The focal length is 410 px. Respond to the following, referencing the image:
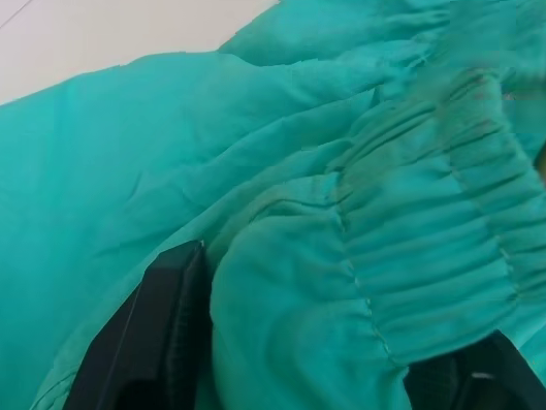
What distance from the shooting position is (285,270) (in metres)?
0.07

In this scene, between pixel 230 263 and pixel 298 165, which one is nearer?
pixel 230 263

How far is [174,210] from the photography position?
0.390 feet

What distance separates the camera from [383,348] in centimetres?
6.1

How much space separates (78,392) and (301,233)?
0.04 metres

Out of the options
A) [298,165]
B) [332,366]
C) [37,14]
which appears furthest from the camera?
[37,14]

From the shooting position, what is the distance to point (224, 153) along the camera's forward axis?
4.71 inches

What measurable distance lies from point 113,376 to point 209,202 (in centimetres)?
6.4

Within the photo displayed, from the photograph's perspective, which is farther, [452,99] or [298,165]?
[298,165]

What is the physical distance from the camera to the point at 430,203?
0.212ft

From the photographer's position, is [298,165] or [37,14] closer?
[298,165]

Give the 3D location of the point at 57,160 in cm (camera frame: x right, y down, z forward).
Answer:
(-8.2, -1.7, 15.1)

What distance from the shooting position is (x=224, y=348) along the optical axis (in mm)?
68

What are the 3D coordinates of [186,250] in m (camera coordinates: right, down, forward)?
(-0.017, 0.009, 0.081)

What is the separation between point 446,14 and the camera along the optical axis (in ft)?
0.39

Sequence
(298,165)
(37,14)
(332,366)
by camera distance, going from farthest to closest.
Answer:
(37,14), (298,165), (332,366)

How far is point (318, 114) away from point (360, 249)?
58mm

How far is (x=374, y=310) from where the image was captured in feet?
0.20

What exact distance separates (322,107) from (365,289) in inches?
2.57

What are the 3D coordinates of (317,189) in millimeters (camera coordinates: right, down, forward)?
(8, -3, 74)

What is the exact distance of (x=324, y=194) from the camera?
0.238 ft
